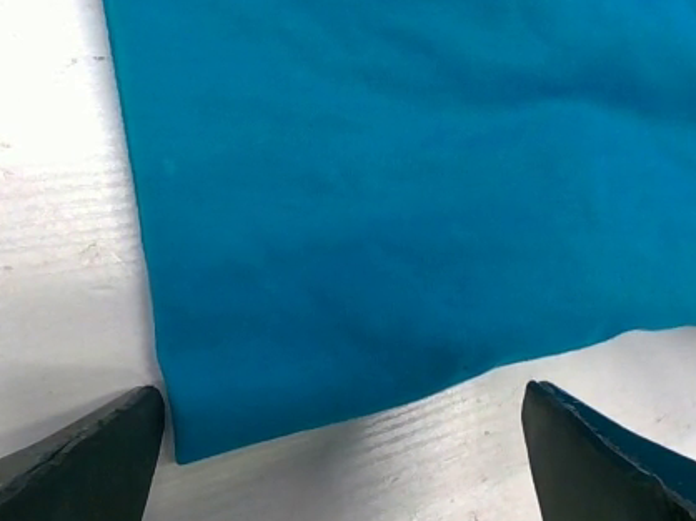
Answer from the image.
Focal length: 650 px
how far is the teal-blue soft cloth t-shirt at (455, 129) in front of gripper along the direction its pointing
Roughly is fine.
Looking down the gripper's axis, the fingertips are behind the teal-blue soft cloth t-shirt by 0.06 m.
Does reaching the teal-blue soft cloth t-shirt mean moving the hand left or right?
The teal-blue soft cloth t-shirt lies to the gripper's right.
